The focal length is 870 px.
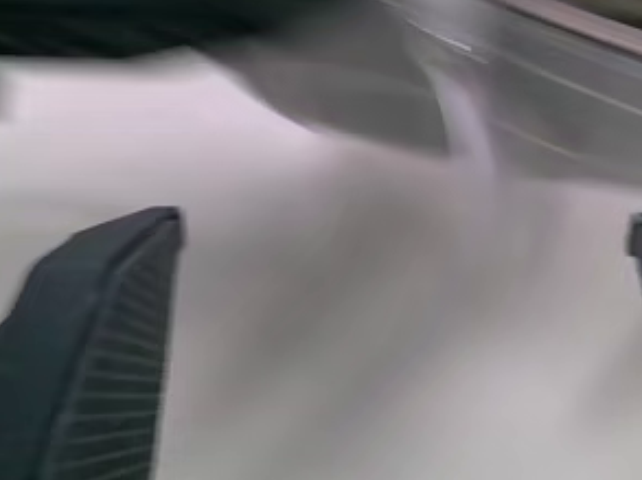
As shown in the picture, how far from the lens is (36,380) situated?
0.216 ft

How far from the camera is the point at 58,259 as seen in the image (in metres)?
0.081

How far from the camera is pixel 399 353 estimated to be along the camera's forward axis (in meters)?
0.204

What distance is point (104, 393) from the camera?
0.071 metres

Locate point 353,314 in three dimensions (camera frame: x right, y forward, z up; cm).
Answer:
(0.8, 20.8, -1.7)

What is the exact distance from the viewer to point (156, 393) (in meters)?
0.088

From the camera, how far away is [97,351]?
0.229 feet

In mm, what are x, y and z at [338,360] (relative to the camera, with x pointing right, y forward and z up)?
(4, 202, -27)

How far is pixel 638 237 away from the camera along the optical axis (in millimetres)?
101

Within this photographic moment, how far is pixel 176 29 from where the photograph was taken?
0.143 meters

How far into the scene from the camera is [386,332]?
0.679 ft
